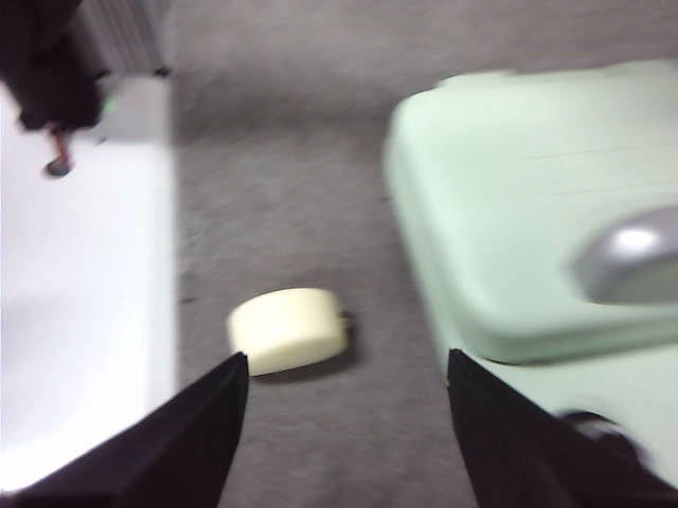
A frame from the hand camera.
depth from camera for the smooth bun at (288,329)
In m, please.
0.251
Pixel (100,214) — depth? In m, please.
0.334
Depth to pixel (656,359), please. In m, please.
0.231
